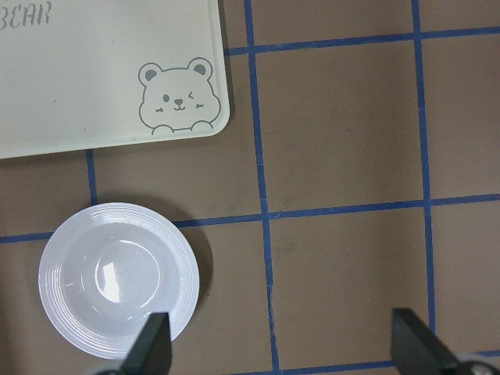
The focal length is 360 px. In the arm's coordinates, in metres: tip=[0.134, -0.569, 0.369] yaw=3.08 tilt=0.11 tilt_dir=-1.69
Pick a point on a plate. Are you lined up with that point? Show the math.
Plate: pixel (119, 265)
Where the gripper would land: (259, 226)
Error right in the image ~ -0.206 m
Error up in the image ~ -0.052 m
Image right, in the arm's axes = (cos(yaw), sin(yaw)) = (cos(3.08), sin(3.08)) = (-0.998, 0.062)
Image up, in the arm's axes = (-sin(yaw), cos(yaw)) = (-0.062, -0.998)
Move = error right * image right + error up * image up = -0.206 * (-0.998, 0.062) + (-0.052) * (-0.062, -0.998) = (0.209, 0.039) m
Target = tip + move = (0.134, -0.569) + (0.209, 0.039) = (0.343, -0.530) m
Distance to move = sqrt(0.209**2 + 0.039**2) = 0.213 m
Lined up (within 0.02 m)? 0.213 >= 0.02, so no
